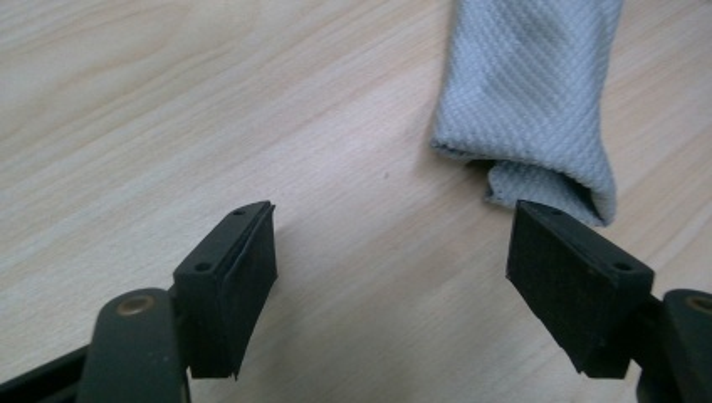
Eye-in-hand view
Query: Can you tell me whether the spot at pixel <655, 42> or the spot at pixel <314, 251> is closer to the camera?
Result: spot at pixel <314, 251>
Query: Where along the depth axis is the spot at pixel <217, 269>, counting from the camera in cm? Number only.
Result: 6.5
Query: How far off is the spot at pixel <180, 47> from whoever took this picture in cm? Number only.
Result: 12.6
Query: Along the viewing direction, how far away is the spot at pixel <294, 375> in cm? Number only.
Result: 10.7
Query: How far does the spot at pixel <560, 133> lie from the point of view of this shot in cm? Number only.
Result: 10.3
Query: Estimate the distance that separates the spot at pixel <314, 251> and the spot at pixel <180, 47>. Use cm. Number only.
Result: 8.5
